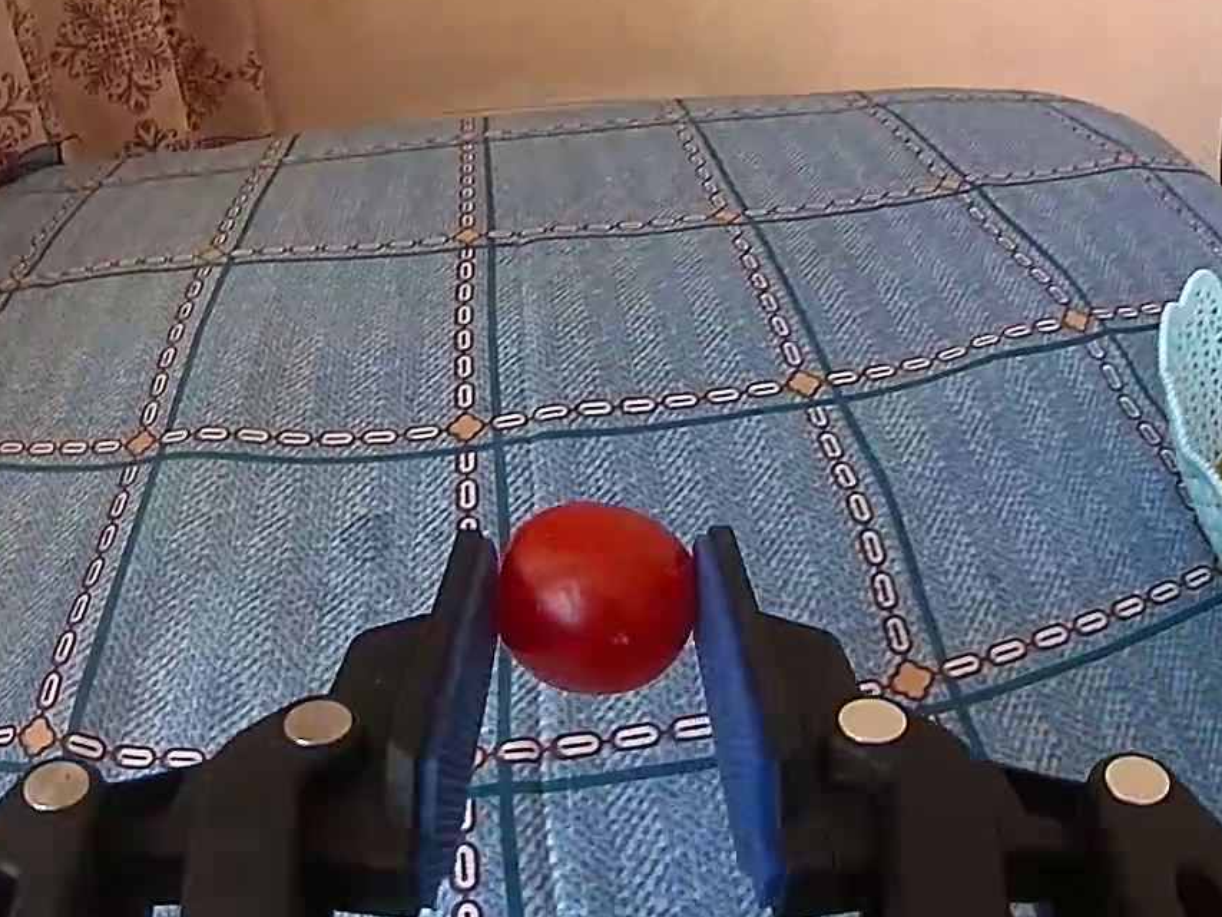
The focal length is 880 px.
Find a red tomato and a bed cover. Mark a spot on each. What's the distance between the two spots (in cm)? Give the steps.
Red tomato: at (599, 596), depth ≈ 11.1 cm
Bed cover: at (169, 421), depth ≈ 31.0 cm
Offset in the image plane ≈ 16.4 cm
Depth offset = 31.0 - 11.1 = 19.9 cm
Total distance = √(offset in the image plane² + depth offset²) = √(16.4² + 19.9²) = 25.8 cm
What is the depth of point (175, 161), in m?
0.524
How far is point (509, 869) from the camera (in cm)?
18.5
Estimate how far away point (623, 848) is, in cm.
19.1
